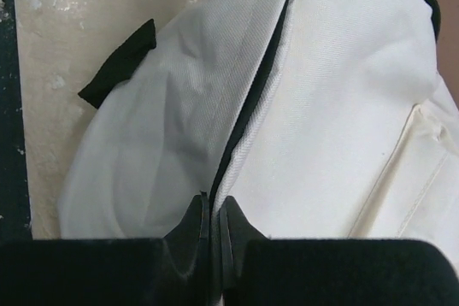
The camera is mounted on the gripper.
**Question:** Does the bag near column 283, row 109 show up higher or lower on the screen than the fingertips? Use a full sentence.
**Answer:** In the camera image, the bag near column 283, row 109 appears higher than the fingertips.

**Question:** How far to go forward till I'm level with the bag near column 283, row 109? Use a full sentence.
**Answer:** The approach depth from the fingertips to the bag near column 283, row 109 is about 52 millimeters.

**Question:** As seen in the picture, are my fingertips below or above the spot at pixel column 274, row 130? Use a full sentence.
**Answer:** The fingertips appear below the spot at pixel column 274, row 130 in the picture.

